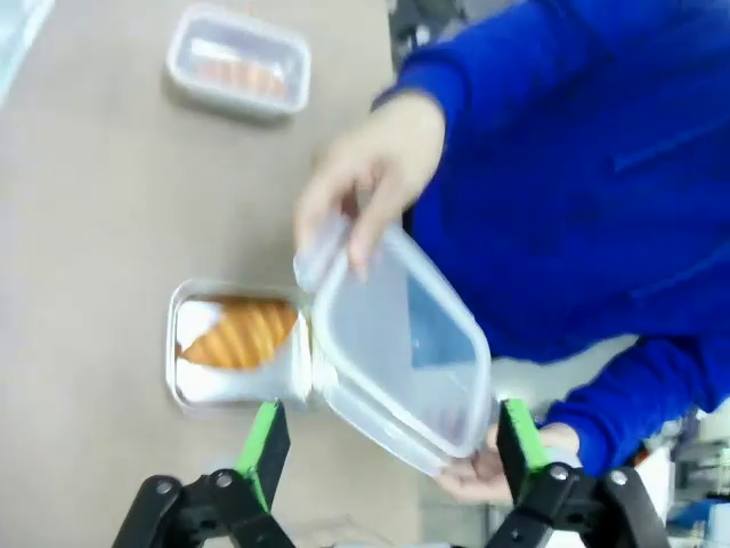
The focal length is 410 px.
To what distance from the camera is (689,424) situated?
1.503m

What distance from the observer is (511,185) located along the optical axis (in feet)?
1.499

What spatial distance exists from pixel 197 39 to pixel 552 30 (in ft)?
1.513

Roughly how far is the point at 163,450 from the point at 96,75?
468mm

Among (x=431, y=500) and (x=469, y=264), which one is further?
(x=431, y=500)

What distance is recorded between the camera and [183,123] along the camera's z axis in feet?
1.541

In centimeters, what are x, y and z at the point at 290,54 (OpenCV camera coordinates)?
(-11.1, -34.0, 54.2)

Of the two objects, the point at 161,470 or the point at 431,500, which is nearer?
the point at 161,470

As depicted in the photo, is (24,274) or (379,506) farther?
(379,506)

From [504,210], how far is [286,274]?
0.280 meters

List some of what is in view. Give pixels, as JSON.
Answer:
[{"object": "lid", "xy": [397, 353]}]

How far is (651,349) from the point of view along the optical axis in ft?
1.338

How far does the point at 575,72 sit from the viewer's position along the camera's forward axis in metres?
0.349

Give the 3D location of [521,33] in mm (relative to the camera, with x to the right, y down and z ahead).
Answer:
(148, -237, 322)

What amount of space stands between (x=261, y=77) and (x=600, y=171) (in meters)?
0.436

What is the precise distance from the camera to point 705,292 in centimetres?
33.6

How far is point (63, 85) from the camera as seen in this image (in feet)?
1.247

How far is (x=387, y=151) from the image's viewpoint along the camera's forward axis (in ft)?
0.895
